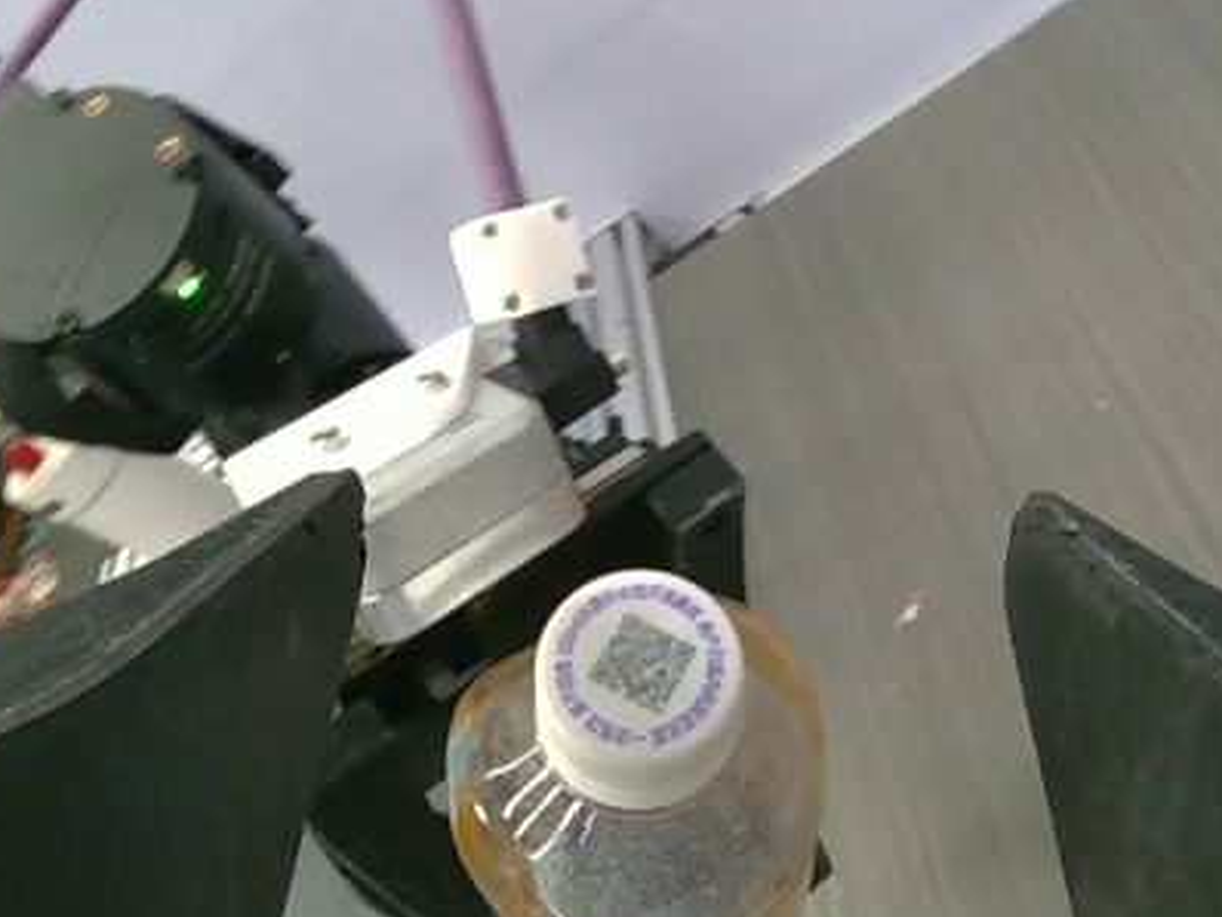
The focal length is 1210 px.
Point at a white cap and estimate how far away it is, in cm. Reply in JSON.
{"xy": [638, 684], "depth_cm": 16.6}
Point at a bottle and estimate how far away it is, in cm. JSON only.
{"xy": [638, 761], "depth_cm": 16.2}
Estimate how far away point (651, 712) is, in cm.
16.4
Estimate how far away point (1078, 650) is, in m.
0.119
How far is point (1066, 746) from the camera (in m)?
0.122
